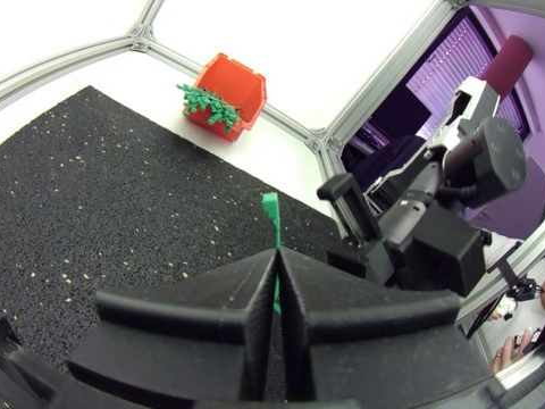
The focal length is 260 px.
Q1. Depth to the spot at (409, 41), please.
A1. I'd estimate 59.1 cm.

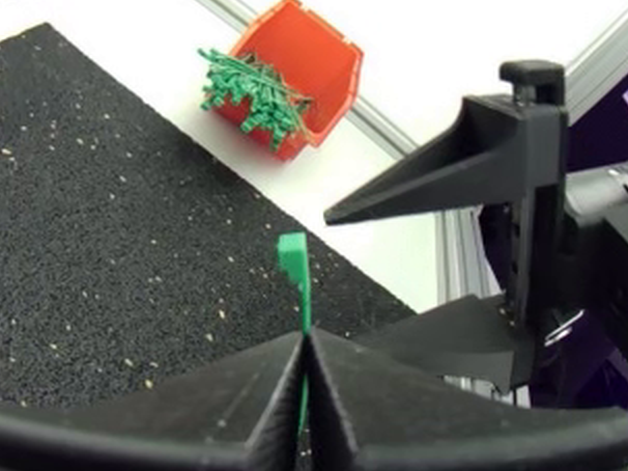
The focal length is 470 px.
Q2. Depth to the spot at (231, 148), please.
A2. I'd estimate 51.7 cm.

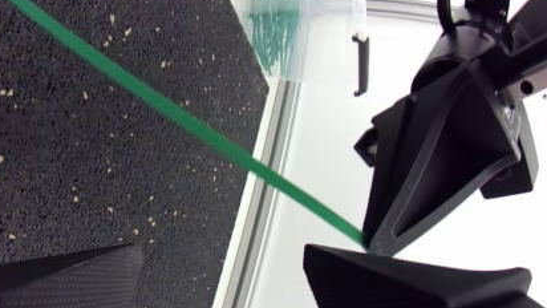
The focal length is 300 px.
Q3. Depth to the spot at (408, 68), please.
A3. I'd estimate 63.1 cm.

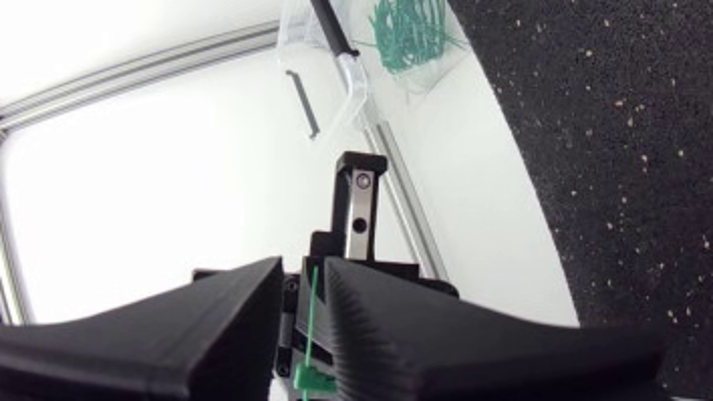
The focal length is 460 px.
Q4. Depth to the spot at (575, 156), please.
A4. I'd estimate 40.8 cm.

